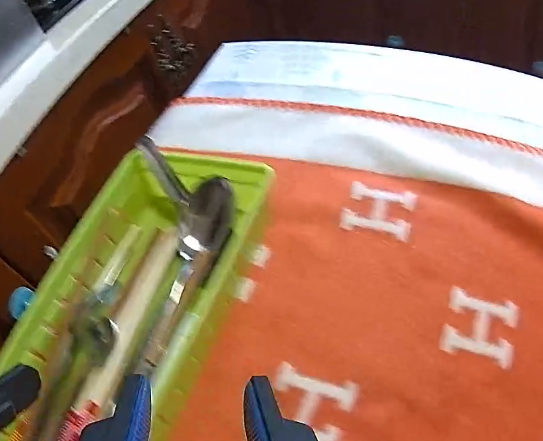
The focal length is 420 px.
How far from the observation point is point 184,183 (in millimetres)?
316

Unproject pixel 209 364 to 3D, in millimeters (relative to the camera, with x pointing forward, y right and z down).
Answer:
(244, -37, 89)

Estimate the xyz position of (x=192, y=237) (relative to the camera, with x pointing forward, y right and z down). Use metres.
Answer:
(0.279, -0.053, 0.011)

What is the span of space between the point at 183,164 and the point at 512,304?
25.2cm

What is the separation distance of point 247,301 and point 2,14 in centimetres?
40.3

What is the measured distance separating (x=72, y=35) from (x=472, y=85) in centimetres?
43.0

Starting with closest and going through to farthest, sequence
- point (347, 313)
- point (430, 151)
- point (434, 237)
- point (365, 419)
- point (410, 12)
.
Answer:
1. point (365, 419)
2. point (347, 313)
3. point (434, 237)
4. point (430, 151)
5. point (410, 12)

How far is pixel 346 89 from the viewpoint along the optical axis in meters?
0.40

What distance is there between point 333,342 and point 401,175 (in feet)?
0.48

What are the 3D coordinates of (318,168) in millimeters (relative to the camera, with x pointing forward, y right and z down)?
(333, 38, -42)

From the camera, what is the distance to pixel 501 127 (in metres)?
0.34

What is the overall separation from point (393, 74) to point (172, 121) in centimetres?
23.5

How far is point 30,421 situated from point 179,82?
548 mm

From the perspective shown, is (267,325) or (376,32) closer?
(267,325)

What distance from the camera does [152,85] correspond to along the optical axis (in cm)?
58.6

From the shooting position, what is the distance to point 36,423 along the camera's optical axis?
0.22 metres

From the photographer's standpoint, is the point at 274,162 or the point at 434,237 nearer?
the point at 434,237

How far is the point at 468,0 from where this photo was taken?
752 millimetres

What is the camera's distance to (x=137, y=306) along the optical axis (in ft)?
0.87

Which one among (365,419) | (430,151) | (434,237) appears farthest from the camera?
(430,151)

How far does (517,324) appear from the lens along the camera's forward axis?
0.752ft

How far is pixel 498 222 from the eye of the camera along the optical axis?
276 mm
